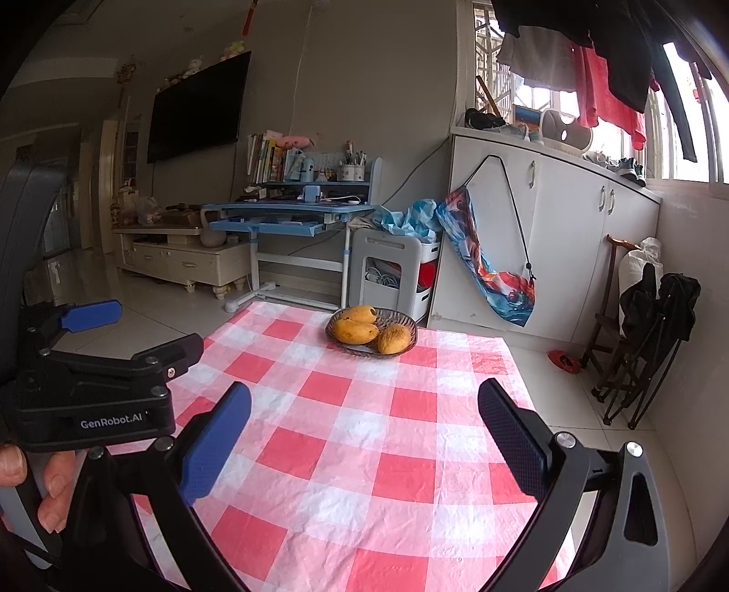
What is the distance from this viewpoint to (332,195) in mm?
1409

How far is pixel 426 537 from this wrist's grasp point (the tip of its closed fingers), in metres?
0.16

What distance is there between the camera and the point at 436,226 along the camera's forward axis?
117.0 centimetres

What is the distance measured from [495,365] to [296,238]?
1.47m

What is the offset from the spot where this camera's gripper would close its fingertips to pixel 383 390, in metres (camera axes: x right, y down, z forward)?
(0.024, 0.071, 0.215)

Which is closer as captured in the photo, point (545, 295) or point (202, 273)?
point (545, 295)

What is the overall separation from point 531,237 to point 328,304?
1105mm

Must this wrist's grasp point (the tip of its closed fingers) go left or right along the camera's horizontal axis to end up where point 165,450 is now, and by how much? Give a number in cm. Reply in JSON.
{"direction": "left", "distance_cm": 5.5}

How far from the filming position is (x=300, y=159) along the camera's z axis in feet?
4.56

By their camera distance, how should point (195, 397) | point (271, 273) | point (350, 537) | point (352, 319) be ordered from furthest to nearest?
point (271, 273)
point (352, 319)
point (195, 397)
point (350, 537)

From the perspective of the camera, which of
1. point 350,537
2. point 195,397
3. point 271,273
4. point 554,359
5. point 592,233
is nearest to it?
point 350,537

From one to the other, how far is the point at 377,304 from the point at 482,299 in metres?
0.50

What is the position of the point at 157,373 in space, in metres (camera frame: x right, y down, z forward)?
(-0.091, 0.030, 0.096)

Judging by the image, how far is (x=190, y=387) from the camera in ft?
0.98

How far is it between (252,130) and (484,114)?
1421 mm

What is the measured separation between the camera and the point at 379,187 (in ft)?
4.61

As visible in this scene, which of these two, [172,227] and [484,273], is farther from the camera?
[172,227]

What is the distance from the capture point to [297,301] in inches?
61.78

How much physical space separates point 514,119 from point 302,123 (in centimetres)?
126.6

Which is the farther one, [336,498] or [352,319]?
[352,319]

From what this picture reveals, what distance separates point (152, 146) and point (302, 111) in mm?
1588

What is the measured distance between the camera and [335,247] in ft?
5.12

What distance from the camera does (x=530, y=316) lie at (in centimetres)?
121.4

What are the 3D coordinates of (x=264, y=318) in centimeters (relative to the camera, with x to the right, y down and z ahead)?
(-18.0, 2.3, 48.2)

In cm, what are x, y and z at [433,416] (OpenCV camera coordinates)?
(8.1, 13.0, 30.3)

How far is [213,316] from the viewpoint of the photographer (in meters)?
1.36

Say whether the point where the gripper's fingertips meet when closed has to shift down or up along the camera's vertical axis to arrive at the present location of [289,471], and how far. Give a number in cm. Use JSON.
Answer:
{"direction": "down", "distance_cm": 11.7}
